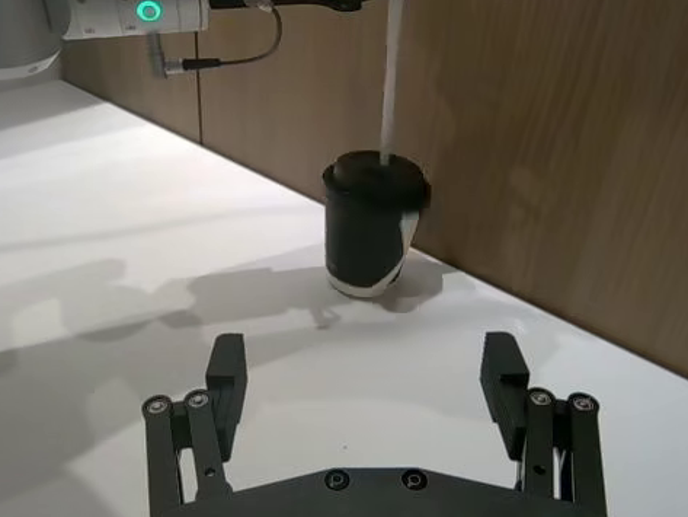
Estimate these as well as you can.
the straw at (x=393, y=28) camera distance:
388 mm
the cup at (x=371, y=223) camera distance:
428 mm
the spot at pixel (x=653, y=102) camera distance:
376 mm
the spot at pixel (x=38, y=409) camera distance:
374 mm
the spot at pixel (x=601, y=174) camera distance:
419 mm
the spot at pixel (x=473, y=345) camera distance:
457 mm
